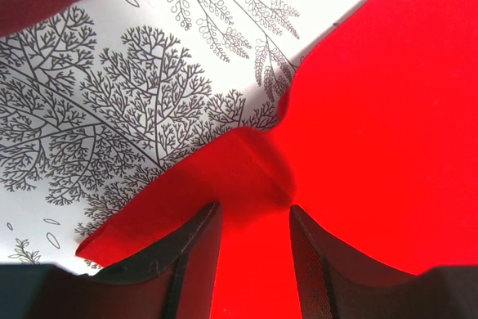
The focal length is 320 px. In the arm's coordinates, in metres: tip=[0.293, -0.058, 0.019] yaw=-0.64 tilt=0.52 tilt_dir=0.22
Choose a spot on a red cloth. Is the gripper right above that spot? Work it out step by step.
Red cloth: at (396, 143)
Spot straight below the gripper: (246, 203)
Gap right in the image ≈ 0.082 m
Gap up in the image ≈ 0.021 m
Image right, in the arm's axes = (cos(yaw), sin(yaw)) = (cos(-0.64), sin(-0.64)) = (0.802, -0.597)
Image up, in the arm's axes = (-sin(yaw), cos(yaw)) = (0.597, 0.802)
Move = gap right × image right + gap up × image up = 0.082 × (0.802, -0.597) + 0.021 × (0.597, 0.802) = (0.078, -0.032) m
Goal = tip + move = (0.293, -0.058) + (0.078, -0.032) = (0.371, -0.090) m
Length of the move = √(0.078² + (-0.032)²) = 0.084 m
Lined up (within 0.02 m)? 0.084 ≥ 0.02, so no
